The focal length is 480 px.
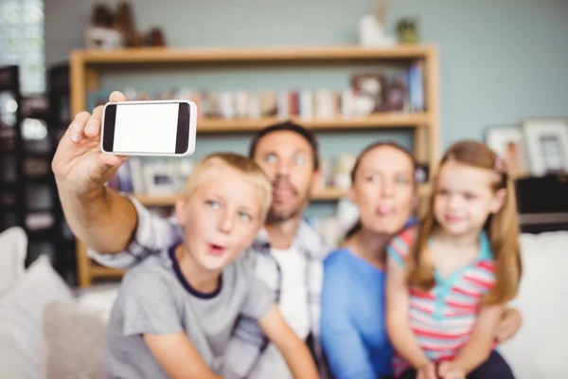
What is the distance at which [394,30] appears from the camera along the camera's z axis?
336 centimetres

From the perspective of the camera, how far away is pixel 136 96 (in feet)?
10.4

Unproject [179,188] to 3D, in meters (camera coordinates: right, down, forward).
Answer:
(-0.68, -0.01, 3.14)

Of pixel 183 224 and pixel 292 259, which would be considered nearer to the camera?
pixel 183 224

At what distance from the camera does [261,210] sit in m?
0.89

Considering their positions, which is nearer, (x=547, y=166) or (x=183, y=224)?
(x=183, y=224)

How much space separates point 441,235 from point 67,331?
89 centimetres

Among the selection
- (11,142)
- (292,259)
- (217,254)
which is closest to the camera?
(217,254)

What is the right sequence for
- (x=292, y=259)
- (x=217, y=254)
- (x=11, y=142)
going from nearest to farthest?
(x=217, y=254) < (x=292, y=259) < (x=11, y=142)

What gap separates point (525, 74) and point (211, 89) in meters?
2.25

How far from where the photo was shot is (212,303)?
33.9 inches

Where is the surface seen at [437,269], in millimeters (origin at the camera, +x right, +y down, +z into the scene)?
(356, 185, 1113)

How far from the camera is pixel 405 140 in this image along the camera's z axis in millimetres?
3342

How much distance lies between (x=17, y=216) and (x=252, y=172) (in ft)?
8.97

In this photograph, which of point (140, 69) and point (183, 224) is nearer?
point (183, 224)

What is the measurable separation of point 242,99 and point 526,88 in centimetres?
205

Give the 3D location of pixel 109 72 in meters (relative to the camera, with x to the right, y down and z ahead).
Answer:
(-1.22, -0.82, 3.37)

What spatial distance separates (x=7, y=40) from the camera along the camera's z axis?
3.72m

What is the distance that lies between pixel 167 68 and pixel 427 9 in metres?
1.88

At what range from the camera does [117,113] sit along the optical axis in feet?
1.90

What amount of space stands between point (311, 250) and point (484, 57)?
112 inches

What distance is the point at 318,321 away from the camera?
1.09m

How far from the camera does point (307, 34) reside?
3.40 m
